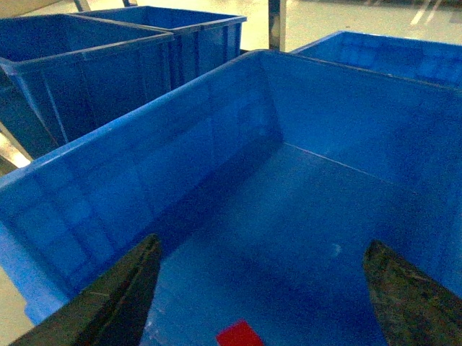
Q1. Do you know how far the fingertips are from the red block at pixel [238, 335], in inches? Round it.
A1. 9

